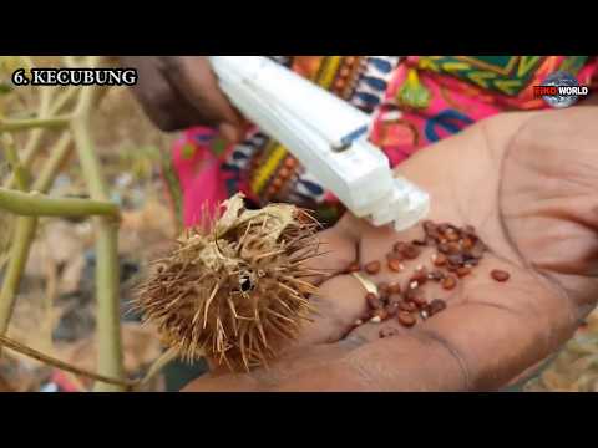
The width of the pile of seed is 2.6 centimeters.
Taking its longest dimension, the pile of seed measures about 4.8 centimeters.
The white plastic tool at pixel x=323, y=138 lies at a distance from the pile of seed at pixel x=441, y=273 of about 5.7 centimeters.
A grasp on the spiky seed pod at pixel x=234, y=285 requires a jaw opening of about 4.9 centimeters.
